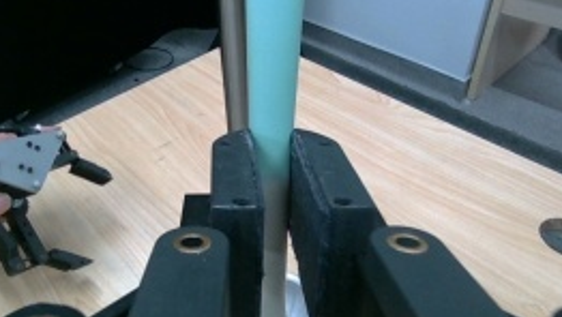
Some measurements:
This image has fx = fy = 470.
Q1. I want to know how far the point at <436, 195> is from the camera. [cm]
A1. about 52.2 cm

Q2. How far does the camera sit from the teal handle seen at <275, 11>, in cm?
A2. about 8.2 cm

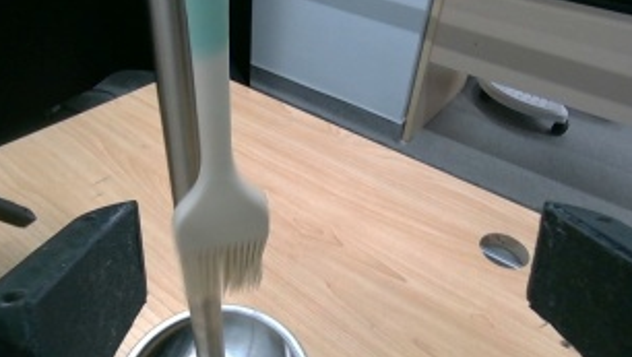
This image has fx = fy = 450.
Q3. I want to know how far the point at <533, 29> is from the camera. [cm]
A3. about 130.5 cm

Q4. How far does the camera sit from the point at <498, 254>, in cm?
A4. about 46.6 cm

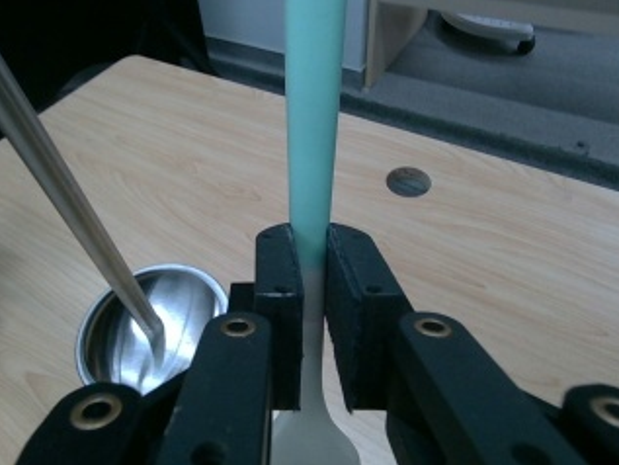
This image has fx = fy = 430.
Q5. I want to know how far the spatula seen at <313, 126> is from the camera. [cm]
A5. about 8.3 cm

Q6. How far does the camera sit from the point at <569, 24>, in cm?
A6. about 121.7 cm

